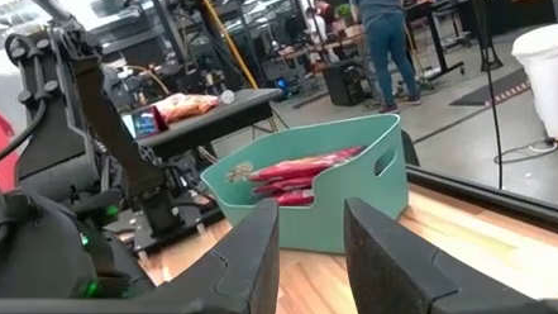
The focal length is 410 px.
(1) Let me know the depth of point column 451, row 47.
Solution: Roughly 4816 millimeters.
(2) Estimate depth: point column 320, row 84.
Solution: 5123 millimeters or so.
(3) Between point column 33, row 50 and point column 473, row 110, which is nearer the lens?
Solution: Looks like point column 33, row 50.
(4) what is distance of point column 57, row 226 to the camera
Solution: 244 millimeters, roughly.
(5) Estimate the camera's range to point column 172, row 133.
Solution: Maybe 1017 millimeters.
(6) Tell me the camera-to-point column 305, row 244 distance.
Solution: 528 millimeters.
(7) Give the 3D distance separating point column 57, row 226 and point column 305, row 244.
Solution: Somewhere around 336 millimeters.
